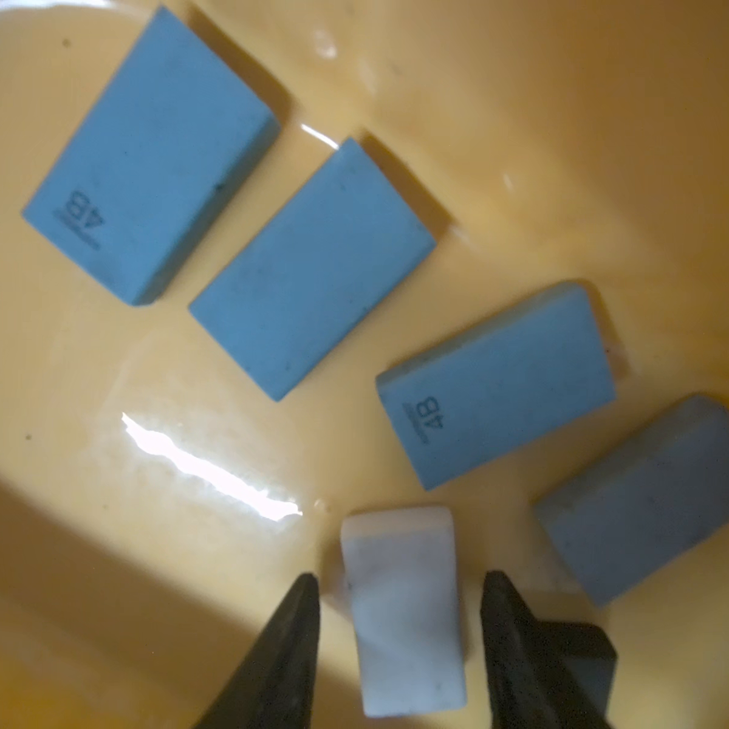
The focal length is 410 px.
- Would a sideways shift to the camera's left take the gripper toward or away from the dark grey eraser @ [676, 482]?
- Away from
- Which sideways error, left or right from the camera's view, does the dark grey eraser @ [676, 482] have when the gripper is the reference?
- Right
